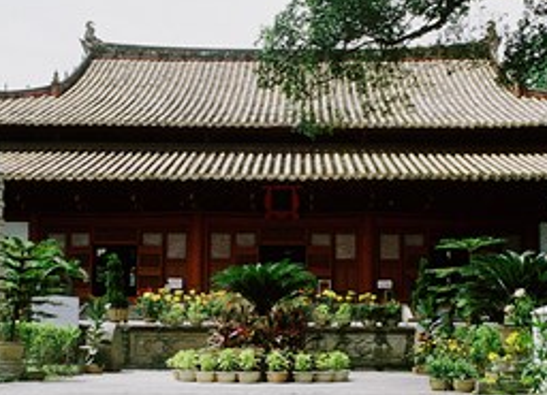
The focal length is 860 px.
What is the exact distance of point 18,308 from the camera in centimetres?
1375

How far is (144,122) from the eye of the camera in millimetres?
21630

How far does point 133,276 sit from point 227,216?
269 cm

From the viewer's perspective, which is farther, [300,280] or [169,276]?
[169,276]

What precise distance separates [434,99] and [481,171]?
5103 mm

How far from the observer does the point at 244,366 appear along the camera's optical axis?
12673mm

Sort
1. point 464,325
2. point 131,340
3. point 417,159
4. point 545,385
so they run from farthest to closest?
point 417,159 → point 131,340 → point 464,325 → point 545,385

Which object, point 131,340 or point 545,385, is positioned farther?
point 131,340

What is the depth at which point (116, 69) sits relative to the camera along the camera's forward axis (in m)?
26.4

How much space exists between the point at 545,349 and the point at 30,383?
8.26 meters

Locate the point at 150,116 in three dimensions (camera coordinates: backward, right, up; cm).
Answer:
(-2225, -313, 206)

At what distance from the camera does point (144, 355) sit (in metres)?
16.1

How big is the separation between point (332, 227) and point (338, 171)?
205 cm

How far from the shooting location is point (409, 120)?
2128 centimetres

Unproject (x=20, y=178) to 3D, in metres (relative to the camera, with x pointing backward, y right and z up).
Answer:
(-18.91, -5.46, 0.40)

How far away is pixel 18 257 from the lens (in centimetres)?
1395

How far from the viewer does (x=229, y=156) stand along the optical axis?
20.9 meters

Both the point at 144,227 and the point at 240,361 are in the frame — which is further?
the point at 144,227

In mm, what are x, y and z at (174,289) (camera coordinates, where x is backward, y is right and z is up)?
(-19967, -2294, -2144)

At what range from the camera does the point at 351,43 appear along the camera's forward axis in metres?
13.3

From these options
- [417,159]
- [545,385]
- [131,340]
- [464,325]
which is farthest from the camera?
[417,159]

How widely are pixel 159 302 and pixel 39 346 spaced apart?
11.9ft

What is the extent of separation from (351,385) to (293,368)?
3.75ft
